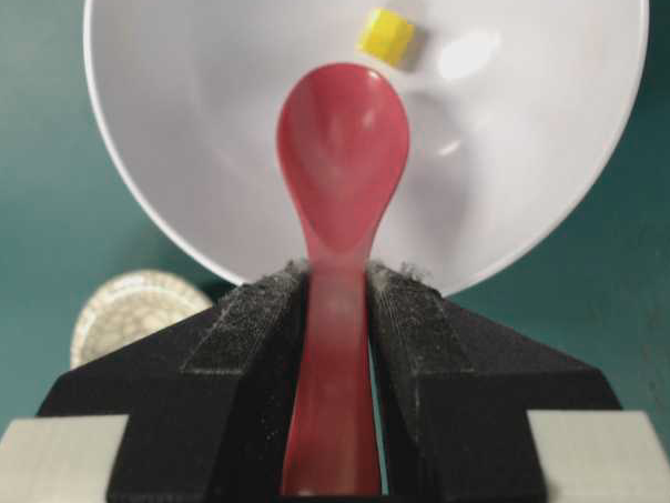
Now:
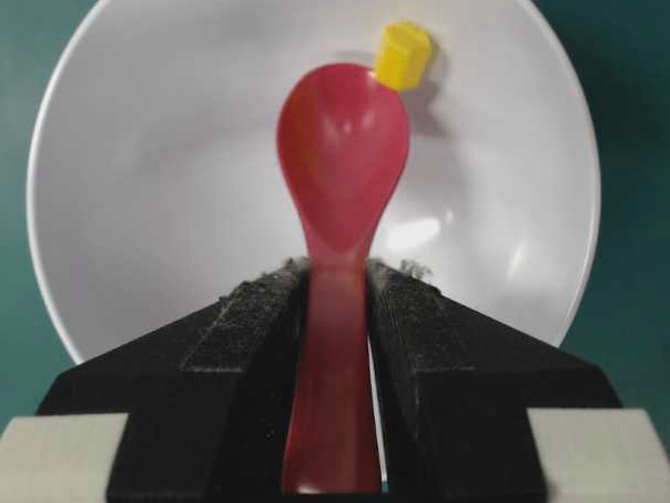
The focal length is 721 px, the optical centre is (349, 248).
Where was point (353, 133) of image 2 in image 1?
moved
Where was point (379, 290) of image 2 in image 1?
on the gripper
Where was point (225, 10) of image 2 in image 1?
out of view
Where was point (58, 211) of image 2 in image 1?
[115, 50]
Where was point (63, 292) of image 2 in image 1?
[122, 127]
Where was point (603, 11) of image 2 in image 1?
out of view
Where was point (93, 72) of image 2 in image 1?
out of view
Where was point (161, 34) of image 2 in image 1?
out of view
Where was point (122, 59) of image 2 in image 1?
out of view
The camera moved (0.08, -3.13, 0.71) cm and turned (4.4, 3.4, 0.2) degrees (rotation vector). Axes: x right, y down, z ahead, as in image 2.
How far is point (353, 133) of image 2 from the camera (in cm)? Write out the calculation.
Same point in image 1: it moved, so can't triangulate
Depth: about 18.2 cm
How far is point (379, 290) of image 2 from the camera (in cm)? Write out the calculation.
Same point in image 1: it moves with the camera, so can't triangulate
Depth: about 12.6 cm
